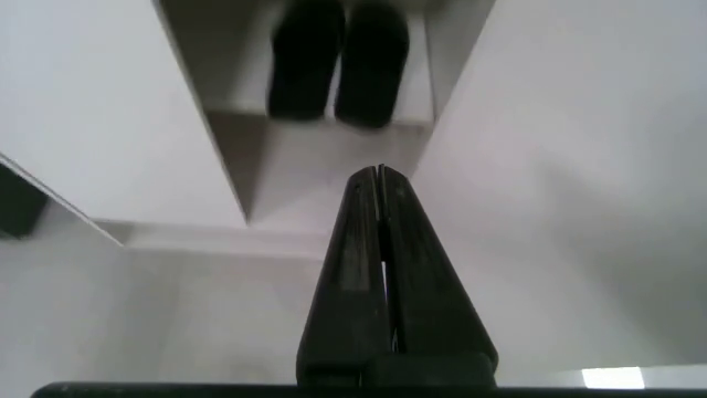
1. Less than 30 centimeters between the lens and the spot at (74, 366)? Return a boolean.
false
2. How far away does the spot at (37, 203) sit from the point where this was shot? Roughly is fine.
71 centimeters, roughly.
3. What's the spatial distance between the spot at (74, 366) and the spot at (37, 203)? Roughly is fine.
Roughly 33 centimeters.
